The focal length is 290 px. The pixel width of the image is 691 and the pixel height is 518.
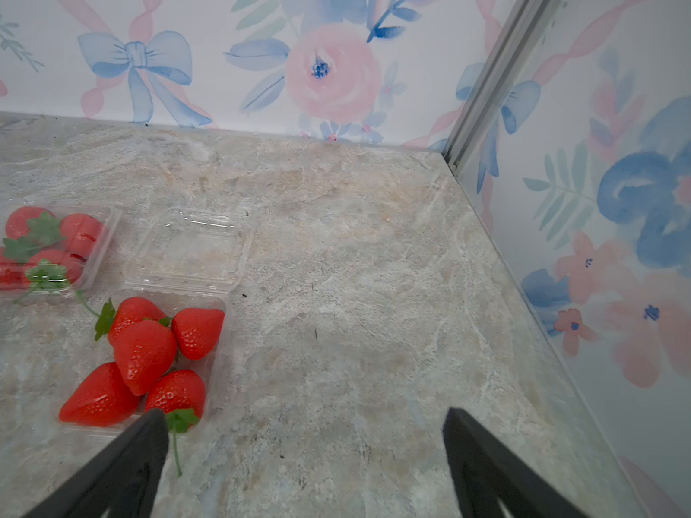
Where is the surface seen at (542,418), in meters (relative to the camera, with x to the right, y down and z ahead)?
(0.168, 0.130, 0.277)

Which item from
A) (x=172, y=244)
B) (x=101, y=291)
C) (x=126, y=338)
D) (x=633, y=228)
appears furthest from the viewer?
(x=633, y=228)

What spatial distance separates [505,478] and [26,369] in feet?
1.014

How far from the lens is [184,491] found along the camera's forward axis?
0.596 ft

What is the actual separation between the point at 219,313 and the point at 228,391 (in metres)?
0.059

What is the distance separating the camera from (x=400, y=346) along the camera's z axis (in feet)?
0.936

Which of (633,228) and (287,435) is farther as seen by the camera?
(633,228)

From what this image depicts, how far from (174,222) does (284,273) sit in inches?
5.48

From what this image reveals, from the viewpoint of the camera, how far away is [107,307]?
201mm

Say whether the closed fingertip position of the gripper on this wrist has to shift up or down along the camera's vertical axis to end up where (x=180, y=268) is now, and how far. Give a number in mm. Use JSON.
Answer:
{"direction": "up", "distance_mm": 42}

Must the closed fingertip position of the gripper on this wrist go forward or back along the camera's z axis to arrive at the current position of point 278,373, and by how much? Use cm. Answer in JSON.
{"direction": "forward", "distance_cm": 14.8}

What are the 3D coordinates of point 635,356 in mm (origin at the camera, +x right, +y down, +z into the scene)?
(270, 86, 311)

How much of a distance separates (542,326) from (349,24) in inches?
17.73

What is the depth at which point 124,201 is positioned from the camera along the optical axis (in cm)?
31.0

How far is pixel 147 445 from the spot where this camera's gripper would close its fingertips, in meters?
0.049

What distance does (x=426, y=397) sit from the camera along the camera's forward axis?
262mm

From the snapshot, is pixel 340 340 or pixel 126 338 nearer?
pixel 126 338

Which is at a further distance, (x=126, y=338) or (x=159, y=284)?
(x=159, y=284)

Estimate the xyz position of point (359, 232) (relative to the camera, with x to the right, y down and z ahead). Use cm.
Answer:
(1.3, -3.1, 36.6)

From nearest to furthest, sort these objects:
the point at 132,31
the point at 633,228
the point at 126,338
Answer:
the point at 126,338
the point at 633,228
the point at 132,31

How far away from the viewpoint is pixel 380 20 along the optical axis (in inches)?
15.84

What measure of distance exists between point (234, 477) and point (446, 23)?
540 millimetres

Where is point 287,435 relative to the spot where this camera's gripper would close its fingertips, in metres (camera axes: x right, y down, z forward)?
(-0.034, 0.075, 0.123)

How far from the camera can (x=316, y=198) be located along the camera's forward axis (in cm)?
38.6

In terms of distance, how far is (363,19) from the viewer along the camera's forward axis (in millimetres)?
398

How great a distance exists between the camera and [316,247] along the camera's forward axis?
0.334 m

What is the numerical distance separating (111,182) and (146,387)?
0.878ft
